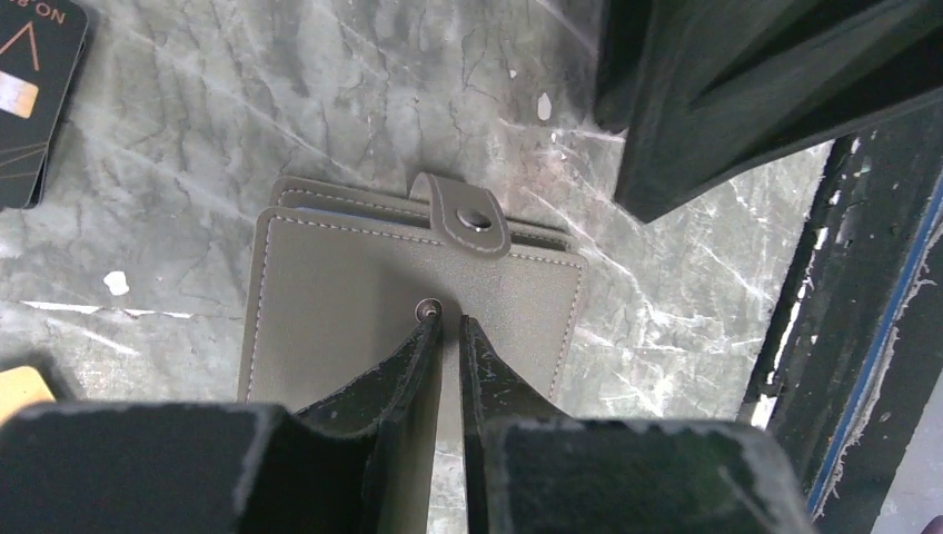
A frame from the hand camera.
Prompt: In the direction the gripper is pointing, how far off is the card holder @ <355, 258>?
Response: 9 mm

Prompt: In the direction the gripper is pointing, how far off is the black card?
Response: 36 mm

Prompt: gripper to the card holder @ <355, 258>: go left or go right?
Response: left

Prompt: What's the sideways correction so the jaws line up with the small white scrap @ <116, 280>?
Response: left 97 mm

